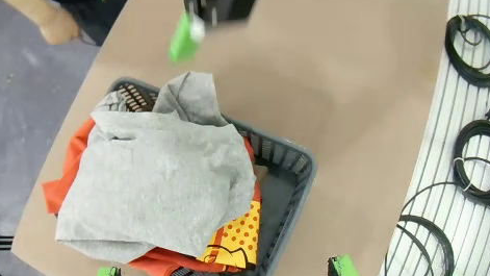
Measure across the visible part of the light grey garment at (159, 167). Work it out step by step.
True size ≈ 19.4 cm
Edges: (77, 175), (248, 159)
Size in pixels = sqrt((248 - 77)^2 + (175 - 159)^2) = 172 px
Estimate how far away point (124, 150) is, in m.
0.385
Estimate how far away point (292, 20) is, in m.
0.632
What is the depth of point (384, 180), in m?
0.560
